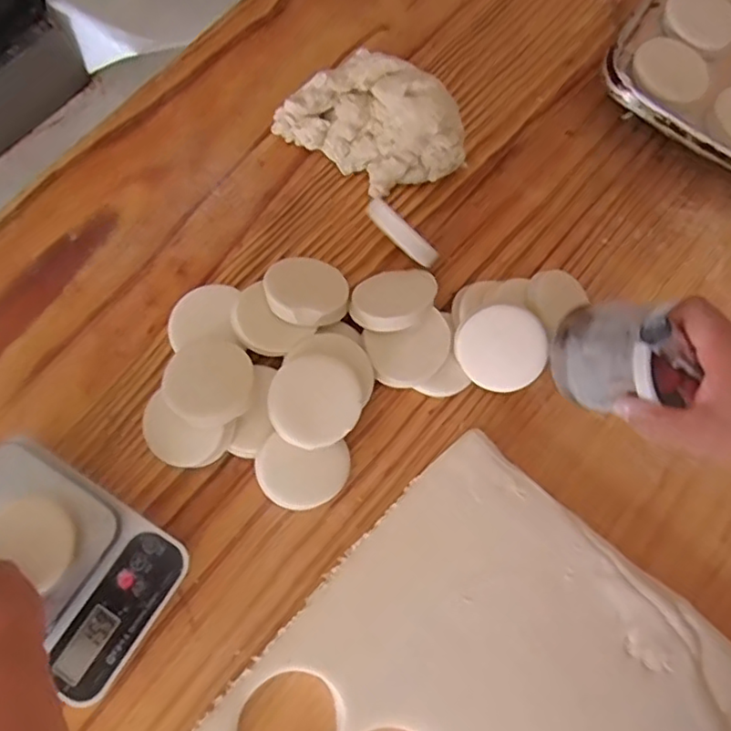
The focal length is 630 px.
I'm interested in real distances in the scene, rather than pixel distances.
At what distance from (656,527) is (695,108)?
37.4 cm

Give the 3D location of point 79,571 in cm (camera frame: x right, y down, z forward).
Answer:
(-21.1, 15.1, 46.2)

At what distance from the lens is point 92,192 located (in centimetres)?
56.7

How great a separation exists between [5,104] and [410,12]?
38.70 inches

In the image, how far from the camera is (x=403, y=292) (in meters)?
0.542

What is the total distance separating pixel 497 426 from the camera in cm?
55.1

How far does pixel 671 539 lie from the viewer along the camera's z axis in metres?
0.530

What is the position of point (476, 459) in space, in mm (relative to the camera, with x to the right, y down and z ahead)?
(92, 79, 524)

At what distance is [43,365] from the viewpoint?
0.537m

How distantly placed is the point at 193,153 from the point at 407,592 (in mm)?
432

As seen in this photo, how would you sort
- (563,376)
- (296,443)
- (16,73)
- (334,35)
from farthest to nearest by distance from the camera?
(16,73) > (334,35) > (296,443) > (563,376)

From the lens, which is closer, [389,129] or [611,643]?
[611,643]

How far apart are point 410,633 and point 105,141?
504mm

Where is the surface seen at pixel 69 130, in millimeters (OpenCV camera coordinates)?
(-634, -503, 1344)

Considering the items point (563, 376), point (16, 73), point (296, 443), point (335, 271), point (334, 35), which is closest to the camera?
point (563, 376)

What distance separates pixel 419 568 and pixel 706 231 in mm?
414

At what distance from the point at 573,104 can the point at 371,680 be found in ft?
1.812

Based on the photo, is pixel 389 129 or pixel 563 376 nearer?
pixel 563 376

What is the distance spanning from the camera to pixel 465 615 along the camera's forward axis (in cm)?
49.4

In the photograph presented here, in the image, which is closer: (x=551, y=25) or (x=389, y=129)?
(x=389, y=129)

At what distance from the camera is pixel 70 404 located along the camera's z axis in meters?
0.523

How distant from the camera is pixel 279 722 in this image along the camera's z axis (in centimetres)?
48.3

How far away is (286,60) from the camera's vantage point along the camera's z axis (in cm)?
60.5
